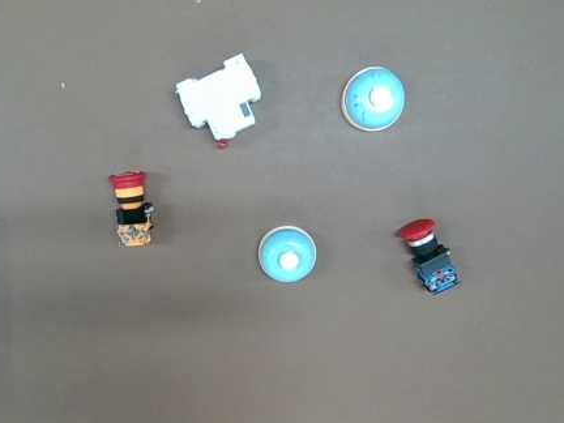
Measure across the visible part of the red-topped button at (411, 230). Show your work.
Real size ≈ 3.4 cm
Endpoints: (400, 230), (432, 230)
Size in pixels = 432 - 400 = 32 px
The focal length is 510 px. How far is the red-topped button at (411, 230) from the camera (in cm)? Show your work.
Depth = focal length · real size / size in pixels = 510 · 3.4 / 32 = 54.2 cm
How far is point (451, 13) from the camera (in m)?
0.514
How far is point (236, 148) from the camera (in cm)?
54.5
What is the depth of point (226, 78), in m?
0.498
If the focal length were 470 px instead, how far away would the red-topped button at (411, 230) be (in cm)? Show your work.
Depth = focal length · real size / size in pixels = 470 · 3.4 / 32 = 49.9 cm
